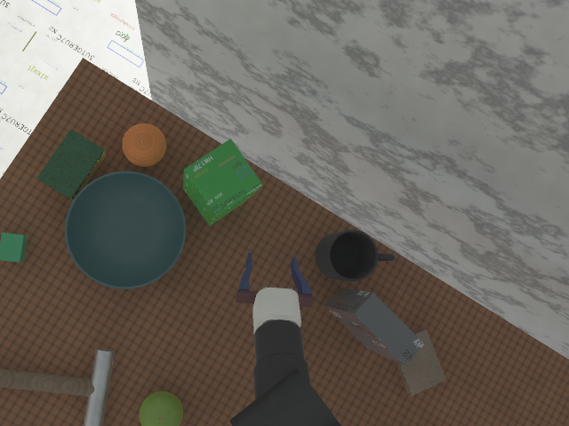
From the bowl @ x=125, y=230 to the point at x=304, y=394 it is 40.6 centimetres.
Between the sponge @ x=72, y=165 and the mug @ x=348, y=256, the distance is 43.1 centimetres.
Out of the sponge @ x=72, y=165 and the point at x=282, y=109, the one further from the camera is the point at x=282, y=109.
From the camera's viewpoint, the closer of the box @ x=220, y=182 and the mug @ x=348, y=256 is the box.
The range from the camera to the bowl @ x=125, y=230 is 93.1 centimetres.
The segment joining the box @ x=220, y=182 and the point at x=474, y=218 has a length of 56.4 centimetres.
